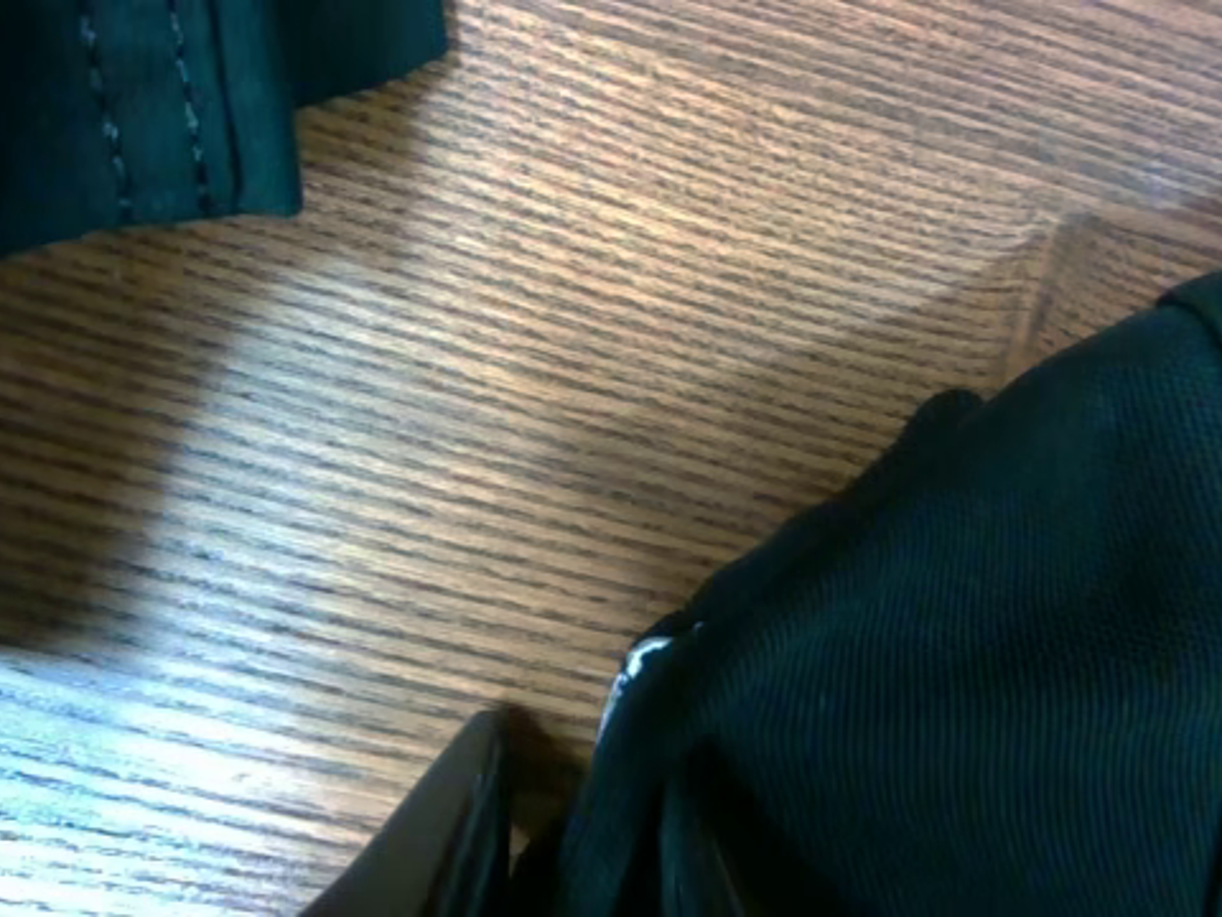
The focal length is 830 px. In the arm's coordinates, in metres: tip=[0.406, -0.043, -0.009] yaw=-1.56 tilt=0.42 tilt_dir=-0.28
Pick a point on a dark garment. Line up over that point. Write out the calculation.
Dark garment: pixel (6, 126)
Going straight down, the gripper lands at: (578, 732)
Offset right in the picture ≈ -0.047 m
Offset up in the picture ≈ 0.061 m
Picture right, in the arm's axes = (cos(yaw), sin(yaw)) = (cos(-1.56), sin(-1.56)) = (0.011, -1.000)
Picture up, in the arm's axes = (-sin(yaw), cos(yaw)) = (1.000, 0.011)
Move = offset right · picture right + offset up · picture up = -0.047 · (0.011, -1.000) + 0.061 · (1.000, 0.011) = (0.060, 0.048) m
New position = tip + move = (0.406, -0.043) + (0.060, 0.048) = (0.466, 0.005) m
Length of the move = √(0.060² + 0.048²) = 0.077 m
Lined up already (within 0.02 m)? 0.077 ≥ 0.02, so no
